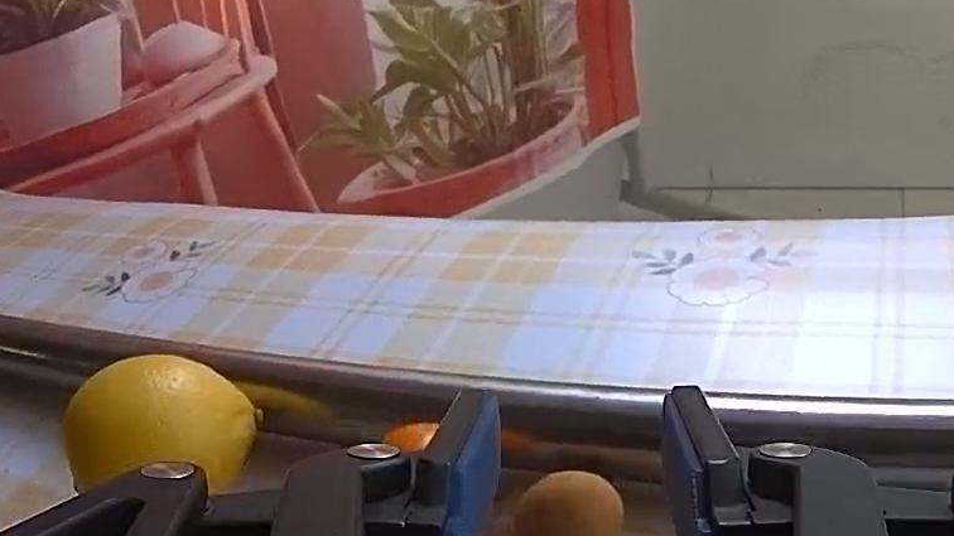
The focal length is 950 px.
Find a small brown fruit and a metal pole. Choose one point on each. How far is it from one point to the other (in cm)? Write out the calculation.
Small brown fruit: pixel (568, 517), depth: about 23.9 cm
Metal pole: pixel (876, 418), depth: about 23.8 cm
Gap across the image: about 8.6 cm
Depth gap = 23.9 - 23.8 = 0.1 cm
Total distance = sqrt(gap across the image^2 + depth gap^2) = sqrt(8.6^2 + 0.1^2) = 8.6 cm
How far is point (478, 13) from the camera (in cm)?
104.8
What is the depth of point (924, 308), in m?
0.33
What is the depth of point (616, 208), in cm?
132.3
